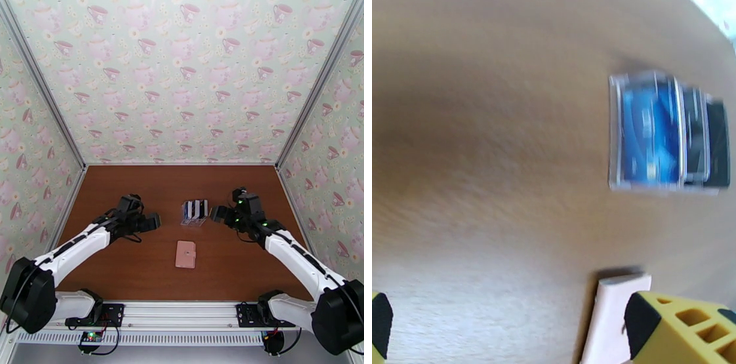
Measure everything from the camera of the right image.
Q: How far are the fingers' ends from the pink card holder at x=613, y=320?
[A] 0.275 metres
[B] 0.178 metres
A: B
Q: up or down in the picture so the gripper points at the credit cards at x=669, y=133
[A] up
[B] down
A: A
Q: For the credit cards at x=669, y=133, what's the left/right correction for the gripper?
[A] right by 0.131 metres
[B] left by 0.131 metres
A: A
Q: How far ahead of the fingertips, along the gripper's axis, is the credit cards at x=669, y=133?
[A] 0.238 metres
[B] 0.138 metres
A: B
